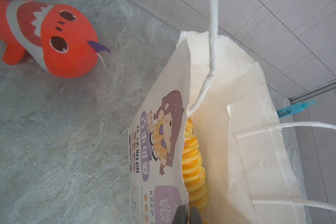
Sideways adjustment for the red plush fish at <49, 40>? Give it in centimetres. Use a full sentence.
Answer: Measured left/right from the fingertips, the red plush fish at <49, 40> sits 21.4 centimeters left.
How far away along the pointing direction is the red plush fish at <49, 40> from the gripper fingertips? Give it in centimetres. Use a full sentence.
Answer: Measured along the approach axis, the fingertips are short of the red plush fish at <49, 40> by 20.8 centimeters.
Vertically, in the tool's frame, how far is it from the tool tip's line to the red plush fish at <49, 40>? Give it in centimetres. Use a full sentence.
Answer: The up/down offset of the red plush fish at <49, 40> from the tool axis, in the gripper's own frame, is 9.9 centimeters up.
